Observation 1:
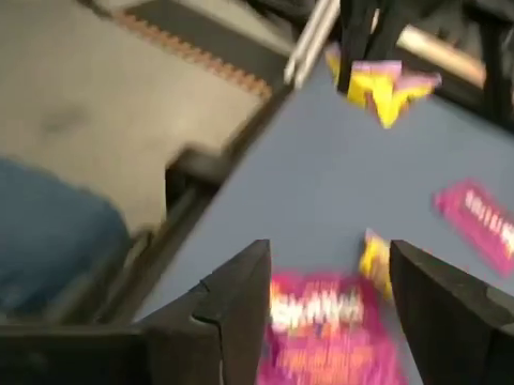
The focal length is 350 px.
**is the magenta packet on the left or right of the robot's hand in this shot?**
right

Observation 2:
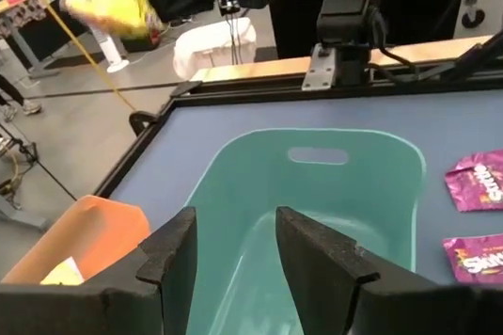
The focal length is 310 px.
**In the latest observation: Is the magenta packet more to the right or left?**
right

